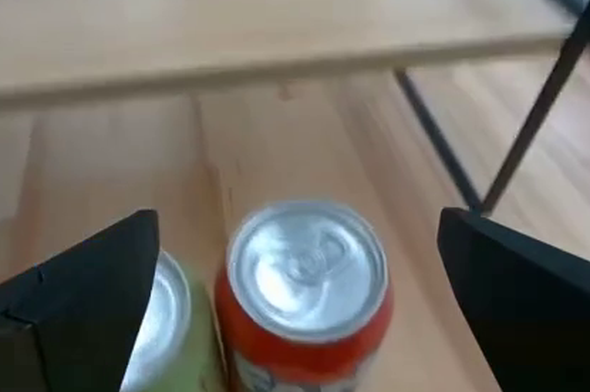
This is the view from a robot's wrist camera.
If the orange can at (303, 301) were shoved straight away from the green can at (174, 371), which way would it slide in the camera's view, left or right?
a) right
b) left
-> a) right
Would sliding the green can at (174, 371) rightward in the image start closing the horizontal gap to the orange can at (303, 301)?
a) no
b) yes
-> b) yes
